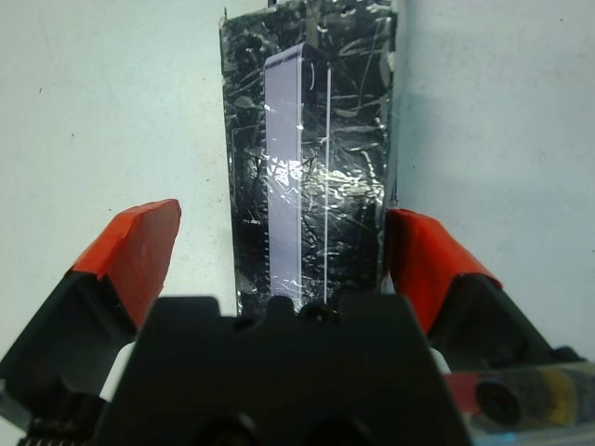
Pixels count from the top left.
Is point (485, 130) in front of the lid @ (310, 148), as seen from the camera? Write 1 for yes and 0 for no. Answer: 0
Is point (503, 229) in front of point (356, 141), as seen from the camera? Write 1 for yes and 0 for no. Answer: 0
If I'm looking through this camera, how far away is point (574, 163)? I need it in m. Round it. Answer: 0.12 m.
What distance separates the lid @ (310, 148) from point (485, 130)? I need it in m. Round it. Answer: 0.09 m.
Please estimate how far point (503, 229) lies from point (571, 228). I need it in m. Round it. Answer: 0.03 m.
